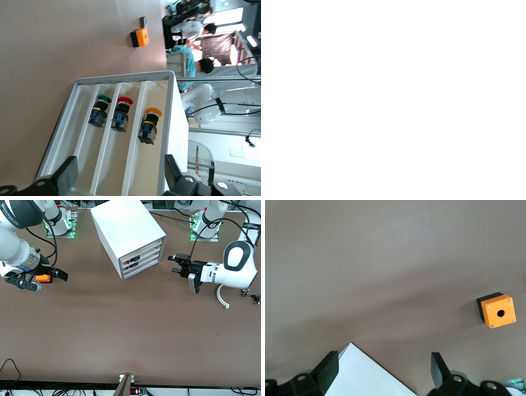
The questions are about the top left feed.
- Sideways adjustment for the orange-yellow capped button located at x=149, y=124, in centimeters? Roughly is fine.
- Right 5cm.
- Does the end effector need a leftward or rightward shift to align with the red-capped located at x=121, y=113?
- Left.
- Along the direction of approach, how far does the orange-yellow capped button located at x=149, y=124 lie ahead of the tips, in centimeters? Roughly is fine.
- About 17cm.
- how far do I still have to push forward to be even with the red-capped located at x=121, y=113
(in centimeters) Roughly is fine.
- About 19cm.
